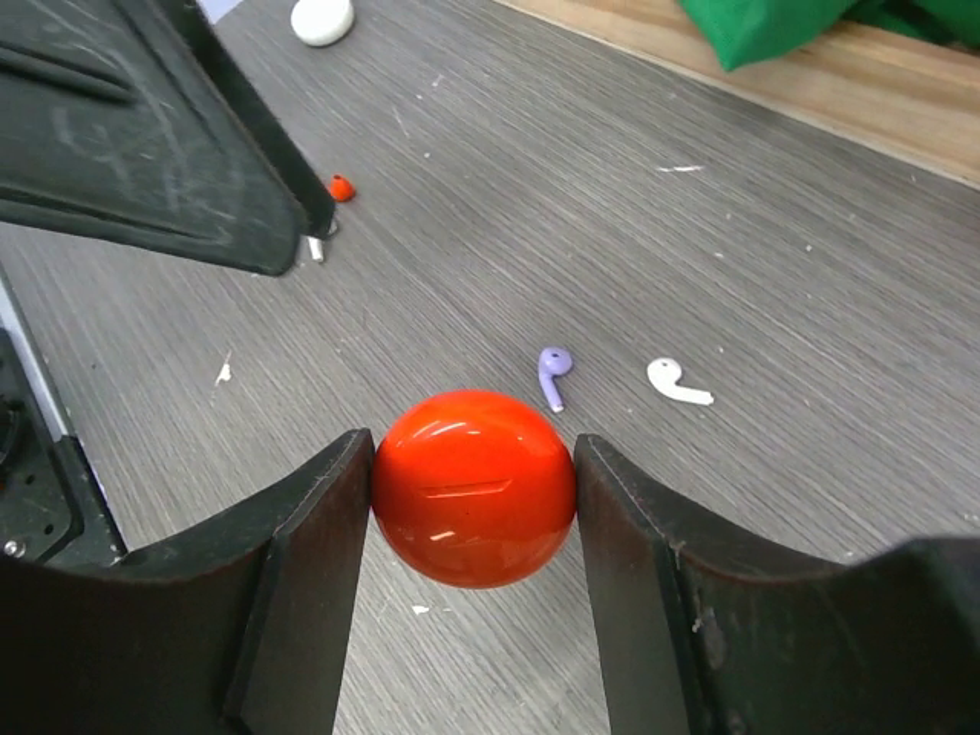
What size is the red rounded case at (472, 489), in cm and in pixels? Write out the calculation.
True span ≈ 4.6 cm
Edge pixels: (372, 489), (574, 489)
Span in the image = 574 − 372 = 202 px
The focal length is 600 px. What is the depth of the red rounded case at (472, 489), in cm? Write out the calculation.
Depth = focal length × true span ÷ span in the image = 600 × 4.6 ÷ 202 = 13.7 cm
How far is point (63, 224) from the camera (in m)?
0.098
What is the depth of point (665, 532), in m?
0.084
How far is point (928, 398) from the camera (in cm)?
25.6
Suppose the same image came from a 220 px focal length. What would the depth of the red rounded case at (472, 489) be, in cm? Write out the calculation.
Depth = focal length × true span ÷ span in the image = 220 × 4.6 ÷ 202 = 5.0 cm
